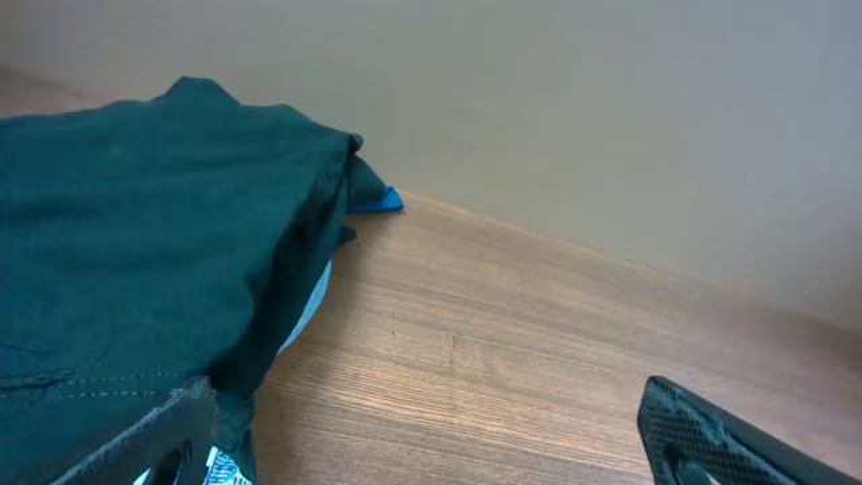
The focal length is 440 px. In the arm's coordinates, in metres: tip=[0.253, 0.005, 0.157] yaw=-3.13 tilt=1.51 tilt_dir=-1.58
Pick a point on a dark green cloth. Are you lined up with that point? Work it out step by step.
Dark green cloth: pixel (135, 243)
Where the gripper would land, going straight down: below the picture
Error right in the picture ≈ -0.132 m
Error up in the picture ≈ 0.126 m
Picture right, in the arm's axes = (cos(yaw), sin(yaw)) = (cos(-3.13), sin(-3.13)) = (-1.000, -0.012)
Picture up, in the arm's axes = (-sin(yaw), cos(yaw)) = (0.012, -1.000)
Move = error right × picture right + error up × picture up = -0.132 × (-1.000, -0.012) + 0.126 × (0.012, -1.000) = (0.134, -0.124) m
Target = tip + move = (0.253, 0.005) + (0.134, -0.124) = (0.387, -0.119) m
Distance to move = √(0.134² + (-0.124)²) = 0.183 m
Lined up (within 0.02 m)? 0.183 ≥ 0.02, so no
